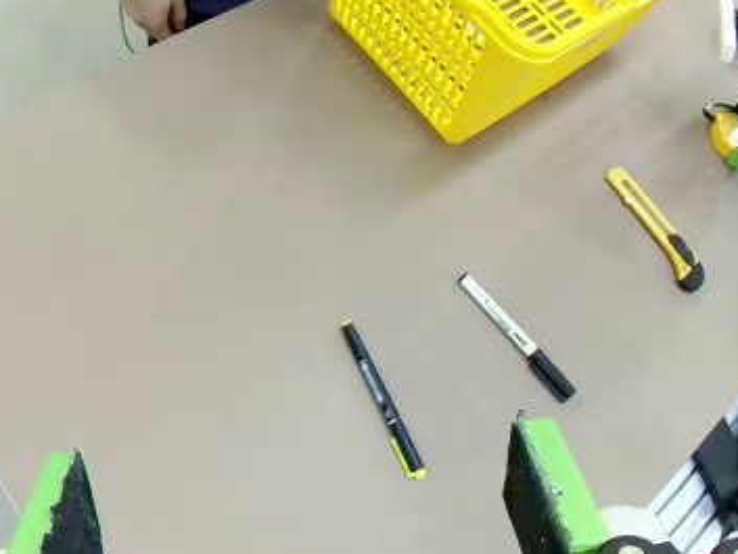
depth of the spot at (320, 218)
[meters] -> Around 0.632 m.
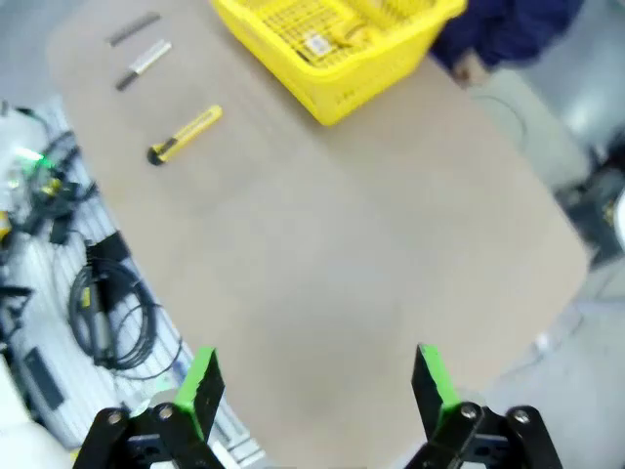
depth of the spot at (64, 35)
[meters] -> Around 0.617 m.
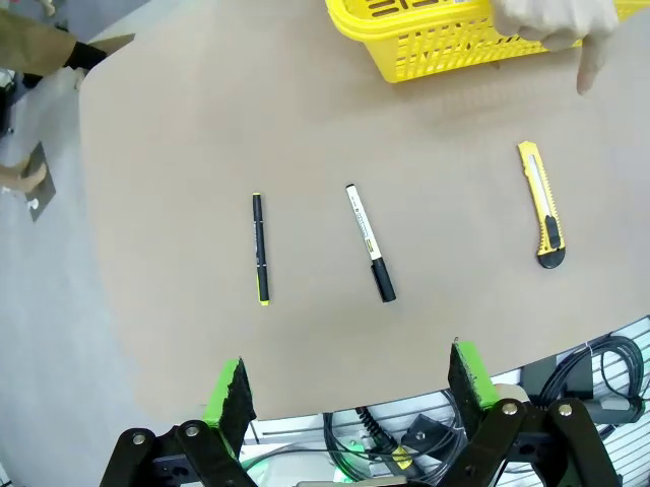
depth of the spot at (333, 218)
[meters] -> Around 0.417 m.
